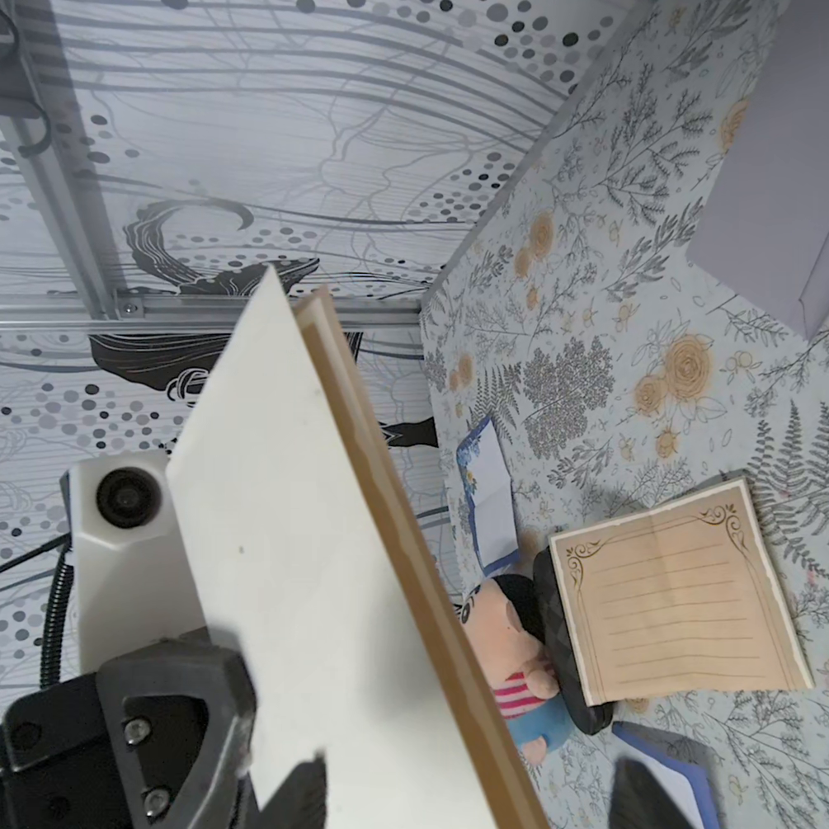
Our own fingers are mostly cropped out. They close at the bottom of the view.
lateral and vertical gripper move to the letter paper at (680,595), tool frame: right: 6in; down: 7in
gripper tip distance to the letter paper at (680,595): 15in
